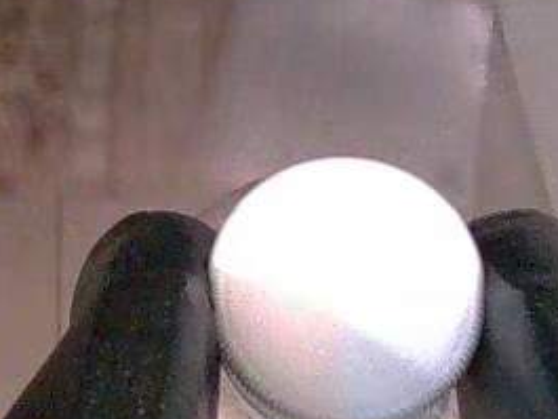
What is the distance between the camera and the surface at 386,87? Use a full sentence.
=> Relative to the camera, the surface at 386,87 sits at a depth of 902 mm.
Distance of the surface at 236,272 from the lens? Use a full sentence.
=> The surface at 236,272 sits 85 mm from the camera.
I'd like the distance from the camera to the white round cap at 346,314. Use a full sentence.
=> Looking through the camera, the white round cap at 346,314 is about 82 mm away.
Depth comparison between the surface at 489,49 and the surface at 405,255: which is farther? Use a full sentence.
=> Of the two, the surface at 489,49 and the surface at 405,255, the farther is the surface at 489,49.
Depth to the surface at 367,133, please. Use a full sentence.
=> Along the camera's viewing axis, the surface at 367,133 is 877 mm out.
